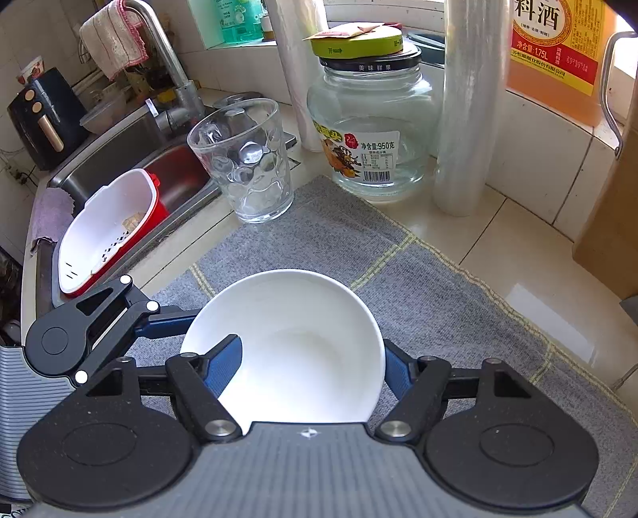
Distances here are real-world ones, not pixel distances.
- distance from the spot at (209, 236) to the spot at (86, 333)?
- 17.4 cm.
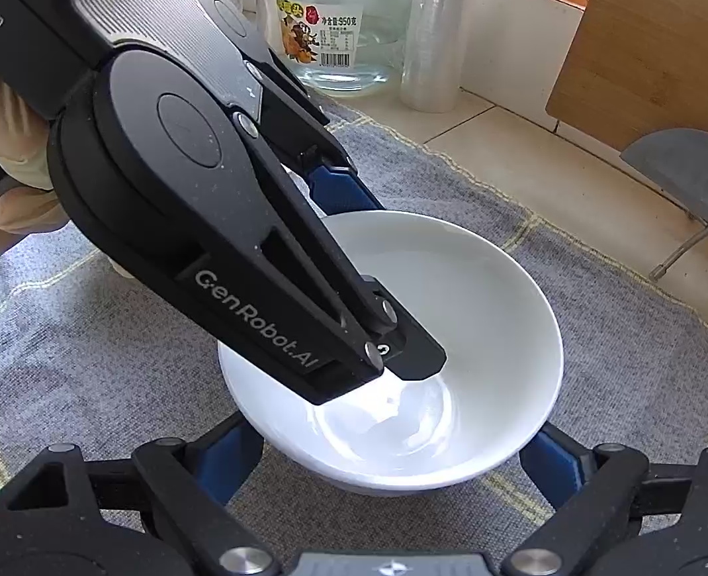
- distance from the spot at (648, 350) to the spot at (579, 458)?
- 15.8 cm.
